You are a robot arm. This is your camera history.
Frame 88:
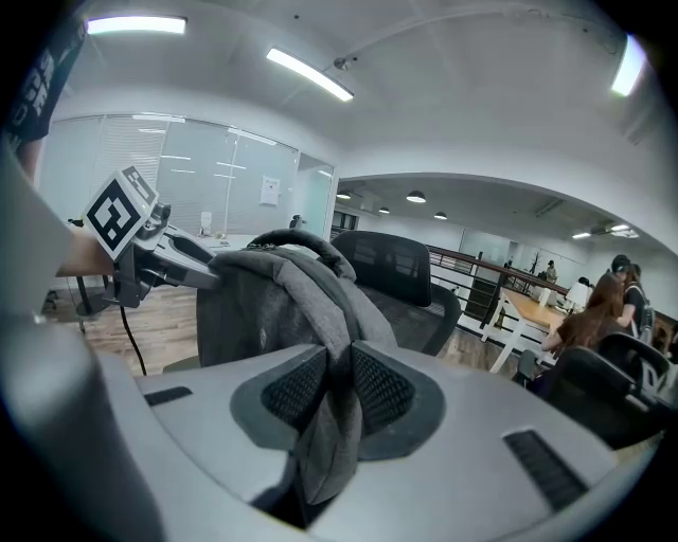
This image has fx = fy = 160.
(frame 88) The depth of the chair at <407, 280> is 0.4 m.
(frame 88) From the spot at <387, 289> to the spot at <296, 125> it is 3.2 m.
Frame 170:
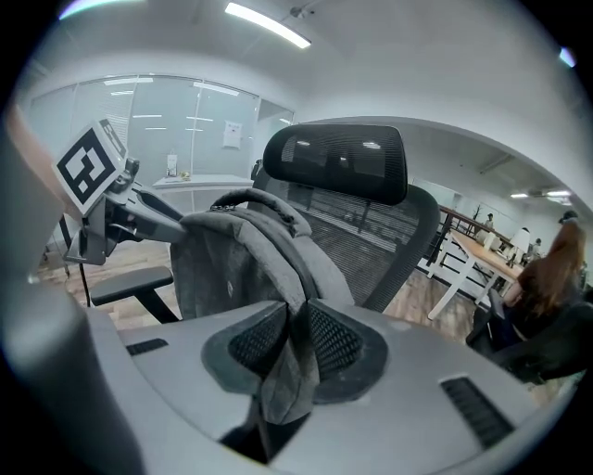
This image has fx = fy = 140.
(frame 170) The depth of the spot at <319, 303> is 0.1 m.
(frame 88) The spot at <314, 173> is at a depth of 3.1 m.
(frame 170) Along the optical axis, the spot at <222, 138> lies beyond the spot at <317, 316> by 1.9 m.
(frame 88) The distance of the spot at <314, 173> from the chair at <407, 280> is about 3.4 m.
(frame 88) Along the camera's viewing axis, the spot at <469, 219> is 3.5 m out.
